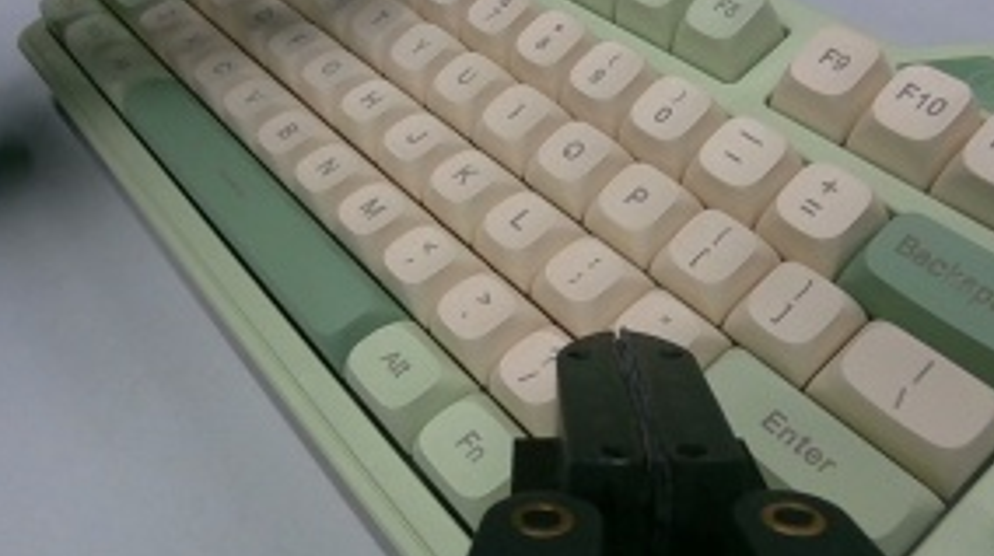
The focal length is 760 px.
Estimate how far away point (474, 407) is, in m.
0.135
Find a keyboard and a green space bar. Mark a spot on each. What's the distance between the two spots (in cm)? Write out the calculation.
Keyboard: at (474, 152), depth: about 16.6 cm
Green space bar: at (334, 302), depth: about 15.3 cm
Gap across the image: about 4.3 cm
Depth gap = 16.6 - 15.3 = 1.3 cm
Total distance = sqrt(gap across the image^2 + depth gap^2) = sqrt(4.3^2 + 1.3^2) = 4.5 cm
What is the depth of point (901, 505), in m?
0.110
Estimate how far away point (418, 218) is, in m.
0.161
